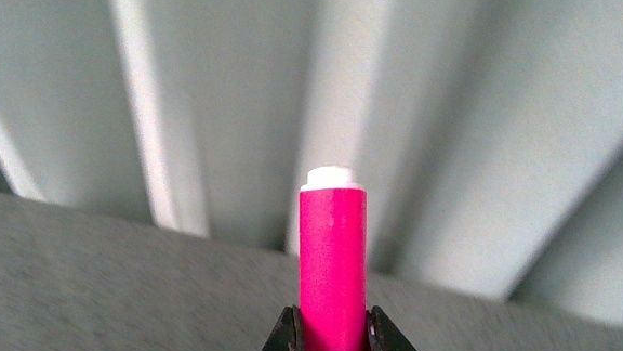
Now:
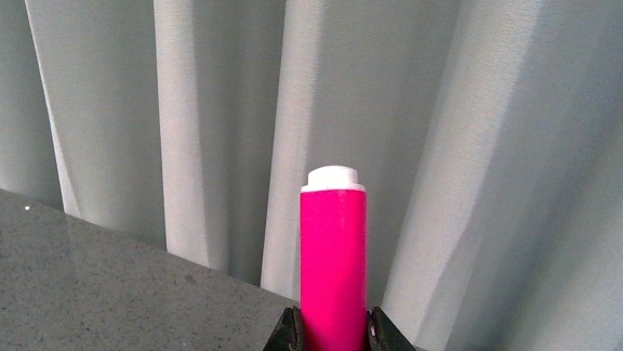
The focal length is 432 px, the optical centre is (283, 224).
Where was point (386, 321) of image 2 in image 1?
on the gripper
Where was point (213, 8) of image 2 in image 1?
out of view
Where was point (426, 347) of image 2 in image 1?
[190, 225]
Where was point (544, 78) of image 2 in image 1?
out of view
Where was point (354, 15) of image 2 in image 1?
out of view
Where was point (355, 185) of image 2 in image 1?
moved
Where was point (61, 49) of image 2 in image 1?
out of view
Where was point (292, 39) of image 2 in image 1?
out of view
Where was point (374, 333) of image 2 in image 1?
on the gripper
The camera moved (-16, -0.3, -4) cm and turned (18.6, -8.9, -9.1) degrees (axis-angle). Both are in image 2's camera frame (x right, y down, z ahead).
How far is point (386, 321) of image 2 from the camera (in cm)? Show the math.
In image 1: it moves with the camera, so can't triangulate
Depth ≈ 8.9 cm
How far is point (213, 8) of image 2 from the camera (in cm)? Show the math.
In image 1: out of view, so can't triangulate
Depth ≈ 34.3 cm
